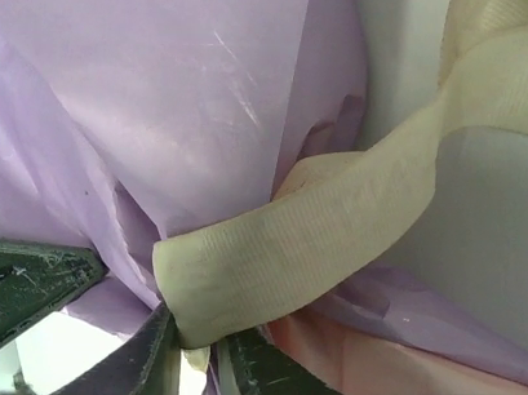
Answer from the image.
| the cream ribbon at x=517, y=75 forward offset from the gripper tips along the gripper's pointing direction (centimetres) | 2.9 |
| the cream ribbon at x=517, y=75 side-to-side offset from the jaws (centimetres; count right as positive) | +7.6 |
